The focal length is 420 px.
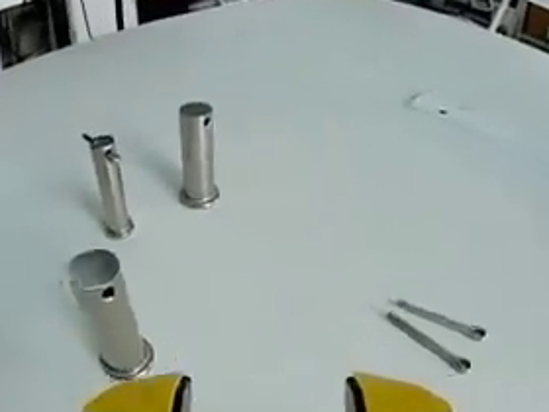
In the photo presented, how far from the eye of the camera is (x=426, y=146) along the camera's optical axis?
0.348 metres

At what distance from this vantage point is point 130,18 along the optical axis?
1982 mm

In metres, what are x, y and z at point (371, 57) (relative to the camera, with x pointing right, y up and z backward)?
(0.133, 0.198, -0.527)

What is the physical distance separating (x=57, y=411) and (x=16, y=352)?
0.135 feet

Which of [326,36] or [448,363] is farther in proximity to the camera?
[326,36]

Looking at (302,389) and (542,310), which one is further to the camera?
(542,310)

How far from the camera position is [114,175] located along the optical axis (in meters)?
0.211

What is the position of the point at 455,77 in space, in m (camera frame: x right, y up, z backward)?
(0.246, 0.170, -0.504)

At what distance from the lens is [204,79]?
42.8 cm

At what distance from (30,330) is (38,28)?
8.872 feet

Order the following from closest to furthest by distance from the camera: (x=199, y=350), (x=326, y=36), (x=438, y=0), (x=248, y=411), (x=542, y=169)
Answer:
(x=248, y=411) < (x=199, y=350) < (x=542, y=169) < (x=326, y=36) < (x=438, y=0)

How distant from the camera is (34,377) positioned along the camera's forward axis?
0.519 ft

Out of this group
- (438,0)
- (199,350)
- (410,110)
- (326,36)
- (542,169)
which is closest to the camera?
(199,350)

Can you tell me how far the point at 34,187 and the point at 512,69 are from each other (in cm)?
69.3

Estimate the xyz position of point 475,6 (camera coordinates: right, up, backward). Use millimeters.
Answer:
(2247, 2151, -3813)

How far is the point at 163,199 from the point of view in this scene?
26.8 centimetres

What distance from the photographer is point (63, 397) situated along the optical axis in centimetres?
15.4

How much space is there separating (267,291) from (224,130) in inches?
6.77

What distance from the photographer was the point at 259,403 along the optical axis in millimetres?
165

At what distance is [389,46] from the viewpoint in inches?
23.02

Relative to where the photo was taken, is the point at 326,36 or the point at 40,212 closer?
the point at 40,212

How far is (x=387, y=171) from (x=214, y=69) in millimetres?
245

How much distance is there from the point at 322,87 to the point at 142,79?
197 millimetres
